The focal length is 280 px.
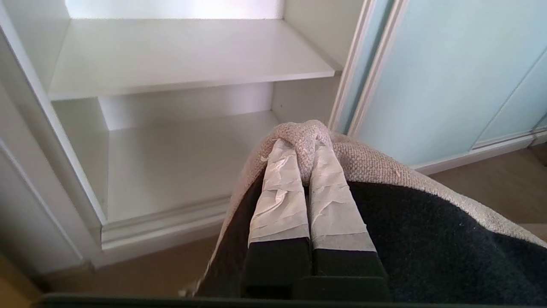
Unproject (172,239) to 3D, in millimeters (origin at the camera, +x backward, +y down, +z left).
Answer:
(-843, 248, 308)

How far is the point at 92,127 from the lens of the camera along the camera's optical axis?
85.4 cm

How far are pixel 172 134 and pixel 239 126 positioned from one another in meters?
0.29

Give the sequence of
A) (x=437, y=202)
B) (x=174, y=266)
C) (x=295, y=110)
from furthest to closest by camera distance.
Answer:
(x=295, y=110) → (x=174, y=266) → (x=437, y=202)

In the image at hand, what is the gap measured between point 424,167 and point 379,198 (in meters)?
1.20

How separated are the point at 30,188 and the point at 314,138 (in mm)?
649

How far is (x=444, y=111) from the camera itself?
0.97 meters

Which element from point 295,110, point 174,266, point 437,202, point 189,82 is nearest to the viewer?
point 437,202

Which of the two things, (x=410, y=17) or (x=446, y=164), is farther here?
(x=446, y=164)

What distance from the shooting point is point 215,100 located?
1.23 metres

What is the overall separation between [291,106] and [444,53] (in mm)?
561

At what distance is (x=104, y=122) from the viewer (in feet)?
3.50

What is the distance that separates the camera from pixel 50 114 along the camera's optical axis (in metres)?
0.57

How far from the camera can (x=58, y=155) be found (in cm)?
60.8

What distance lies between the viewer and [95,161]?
0.82m

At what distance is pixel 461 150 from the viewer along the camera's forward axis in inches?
48.75

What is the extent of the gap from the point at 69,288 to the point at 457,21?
1.24 m

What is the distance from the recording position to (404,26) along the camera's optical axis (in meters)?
0.65

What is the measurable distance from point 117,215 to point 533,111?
5.937 ft

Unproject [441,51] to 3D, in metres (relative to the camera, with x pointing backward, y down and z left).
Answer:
(-0.763, -0.294, -0.465)

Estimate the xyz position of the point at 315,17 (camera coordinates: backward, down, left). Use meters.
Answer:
(-0.891, -0.451, -0.133)

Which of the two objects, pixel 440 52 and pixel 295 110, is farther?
pixel 295 110

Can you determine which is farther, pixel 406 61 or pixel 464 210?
pixel 406 61
